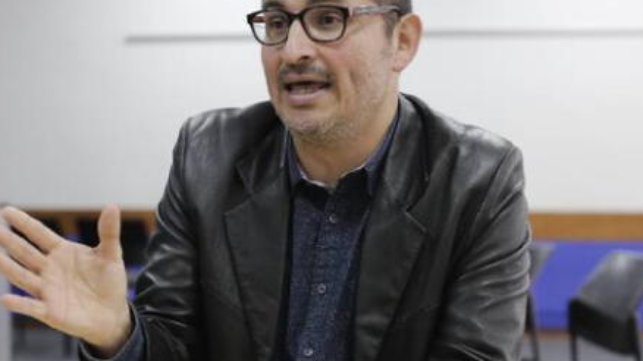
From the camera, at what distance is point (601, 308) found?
3.50 metres

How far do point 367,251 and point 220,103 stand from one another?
5.85 meters

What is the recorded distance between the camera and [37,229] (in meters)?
1.38

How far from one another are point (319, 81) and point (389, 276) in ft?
1.13

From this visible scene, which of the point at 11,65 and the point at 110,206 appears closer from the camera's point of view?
the point at 110,206

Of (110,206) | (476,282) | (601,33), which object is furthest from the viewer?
(601,33)

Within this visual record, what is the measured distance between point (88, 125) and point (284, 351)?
6105mm

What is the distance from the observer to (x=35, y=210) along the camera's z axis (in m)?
7.43

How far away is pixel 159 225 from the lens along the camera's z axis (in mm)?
1820

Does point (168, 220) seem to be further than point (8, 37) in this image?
No

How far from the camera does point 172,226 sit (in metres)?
1.79

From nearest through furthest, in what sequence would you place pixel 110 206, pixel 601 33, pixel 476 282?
pixel 110 206 → pixel 476 282 → pixel 601 33

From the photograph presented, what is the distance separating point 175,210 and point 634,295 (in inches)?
80.1

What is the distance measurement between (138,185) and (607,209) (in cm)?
347

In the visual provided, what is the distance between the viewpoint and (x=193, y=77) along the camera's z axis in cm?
739

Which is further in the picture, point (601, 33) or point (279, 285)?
point (601, 33)

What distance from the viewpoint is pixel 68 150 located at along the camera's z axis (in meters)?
7.50

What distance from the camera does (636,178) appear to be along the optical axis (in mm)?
7145

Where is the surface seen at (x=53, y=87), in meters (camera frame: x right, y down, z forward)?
(-2.09, -0.73, 7.52)

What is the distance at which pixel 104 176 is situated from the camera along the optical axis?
7.46 m

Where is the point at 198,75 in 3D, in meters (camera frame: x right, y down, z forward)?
(-0.93, -0.80, 7.39)

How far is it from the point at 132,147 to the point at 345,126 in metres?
5.97

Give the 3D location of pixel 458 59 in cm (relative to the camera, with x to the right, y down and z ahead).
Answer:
(100, -89, 721)
